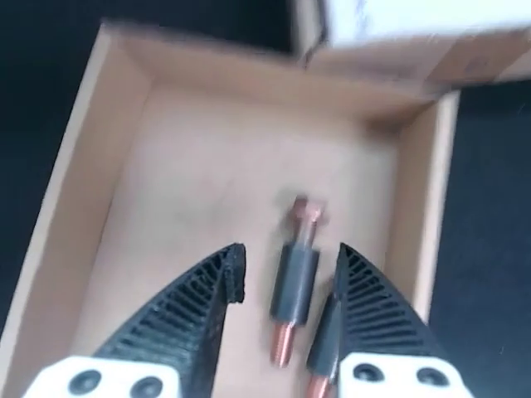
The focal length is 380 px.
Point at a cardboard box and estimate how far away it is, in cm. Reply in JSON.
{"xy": [194, 140], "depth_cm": 19.0}
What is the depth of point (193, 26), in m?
0.207
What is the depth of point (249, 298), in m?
0.176
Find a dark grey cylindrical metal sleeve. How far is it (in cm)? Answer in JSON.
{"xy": [297, 267], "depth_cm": 16.7}
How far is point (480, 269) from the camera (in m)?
0.178
